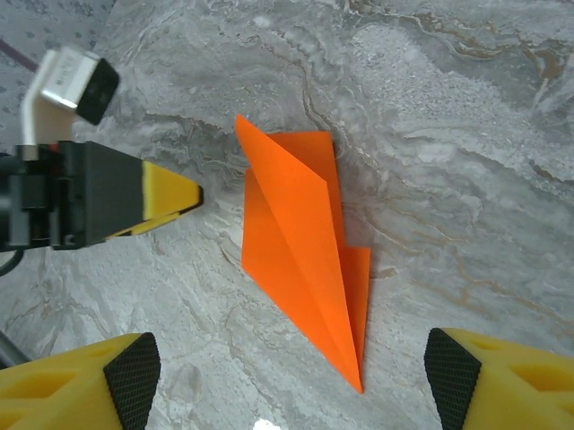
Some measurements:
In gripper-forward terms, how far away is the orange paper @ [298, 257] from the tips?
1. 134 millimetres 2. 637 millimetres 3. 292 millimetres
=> 1.
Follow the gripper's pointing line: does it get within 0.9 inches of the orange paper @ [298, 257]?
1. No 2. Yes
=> 1.
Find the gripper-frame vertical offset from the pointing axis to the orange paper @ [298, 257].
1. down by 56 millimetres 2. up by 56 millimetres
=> 1.
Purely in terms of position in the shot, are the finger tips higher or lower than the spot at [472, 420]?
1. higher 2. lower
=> 1.
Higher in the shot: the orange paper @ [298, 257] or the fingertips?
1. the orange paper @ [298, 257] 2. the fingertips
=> 1.
